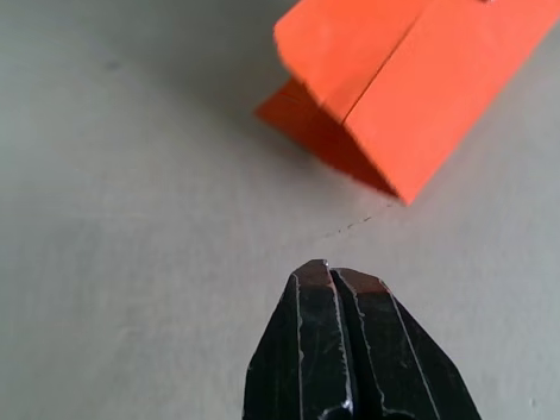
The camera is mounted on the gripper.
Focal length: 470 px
### Guess how far point (92, 96) is from the lens. [centimetres]
18.2

### How far into the scene is point (362, 392), counting from the camera? [centimetres]
6.1

### Between point (92, 96) and point (87, 163), how far is it? [centimetres]
2.9

### Estimate depth: point (539, 180). [centimetres]
19.2

### Point (11, 214) — depth? [centimetres]
15.9

### Let me check the distance from point (220, 169) to point (539, 180). [centimetres]
13.3

### Estimate, in the real 3D scene, the distance from point (11, 214) to point (362, 392). [centimetres]
14.2

### What's the depth to point (87, 163)? [centimetres]
17.1

